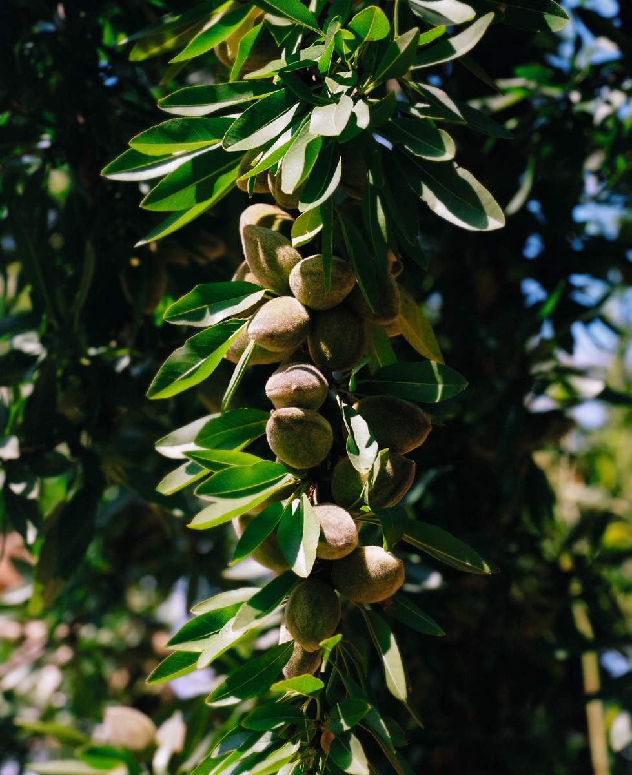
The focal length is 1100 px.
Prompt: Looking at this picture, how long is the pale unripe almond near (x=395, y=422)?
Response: Approx. 3.8 centimeters.

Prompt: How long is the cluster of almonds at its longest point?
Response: Approx. 22.5 centimeters.

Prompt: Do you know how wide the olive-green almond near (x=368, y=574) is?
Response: Approx. 2.7 centimeters.

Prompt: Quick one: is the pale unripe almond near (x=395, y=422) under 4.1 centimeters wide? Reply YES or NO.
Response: YES.

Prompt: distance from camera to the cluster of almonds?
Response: Approx. 52.6 centimeters.

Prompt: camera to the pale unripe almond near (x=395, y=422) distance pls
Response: Approx. 53.9 centimeters.

